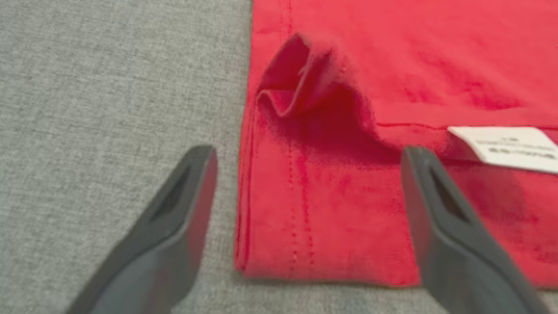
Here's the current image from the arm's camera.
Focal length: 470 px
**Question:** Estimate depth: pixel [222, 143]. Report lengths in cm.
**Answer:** About 15.6 centimeters

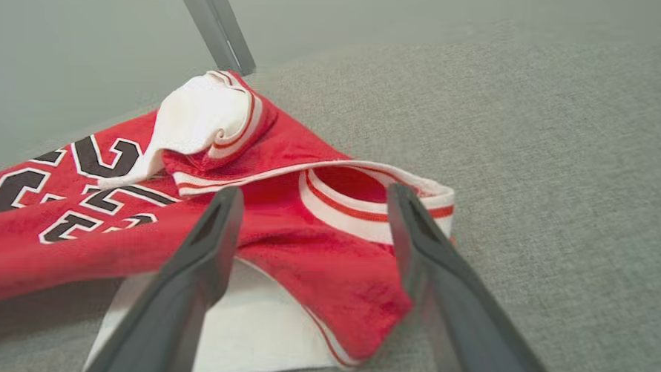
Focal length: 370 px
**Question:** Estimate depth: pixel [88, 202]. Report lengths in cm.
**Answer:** About 22.0 centimeters

